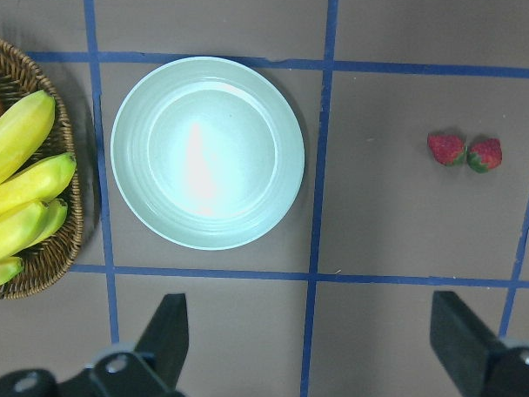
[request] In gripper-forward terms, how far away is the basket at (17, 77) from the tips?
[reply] 10.5 inches
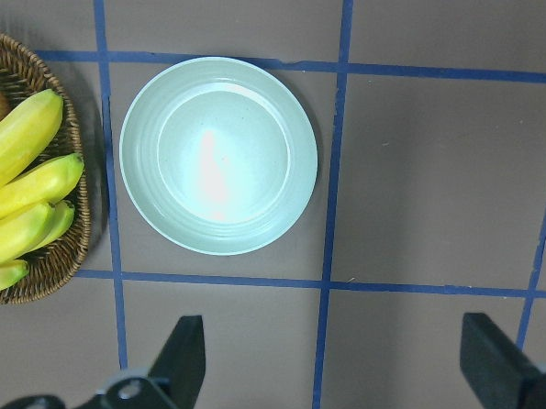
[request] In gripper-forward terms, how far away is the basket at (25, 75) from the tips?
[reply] 11.1 inches
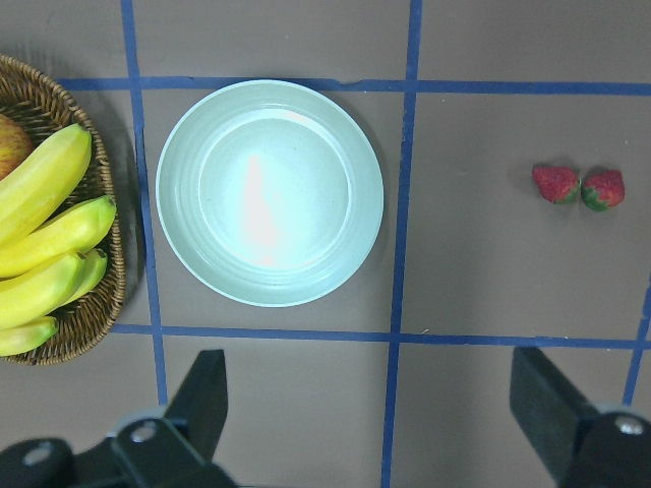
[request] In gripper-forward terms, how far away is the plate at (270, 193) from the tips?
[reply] 11.0 inches
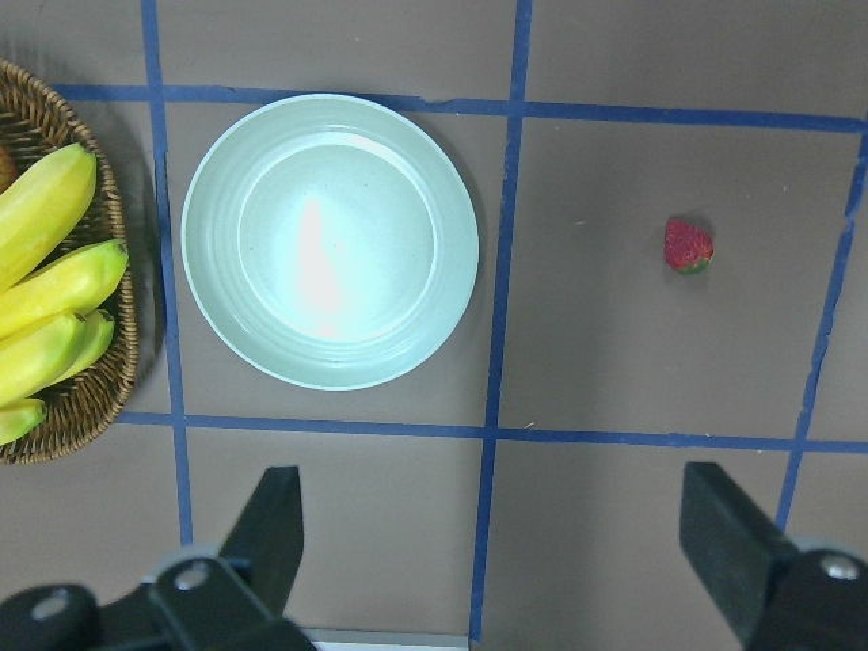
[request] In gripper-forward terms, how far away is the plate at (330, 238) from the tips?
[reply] 11.5 inches
